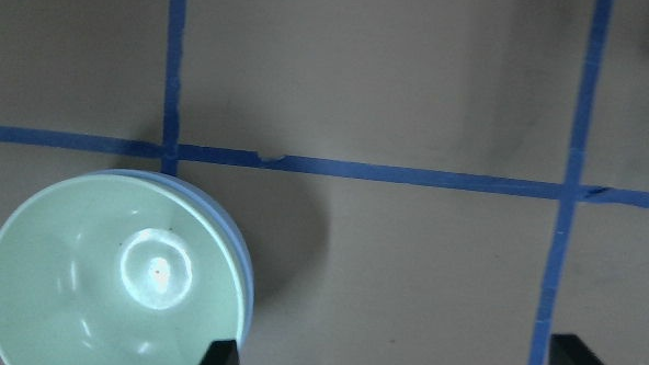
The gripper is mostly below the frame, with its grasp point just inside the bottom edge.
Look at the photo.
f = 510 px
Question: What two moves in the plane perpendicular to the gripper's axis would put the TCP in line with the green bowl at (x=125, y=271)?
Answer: Left 0.154 m, down 0.026 m

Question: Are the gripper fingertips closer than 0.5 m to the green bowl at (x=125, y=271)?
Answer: Yes

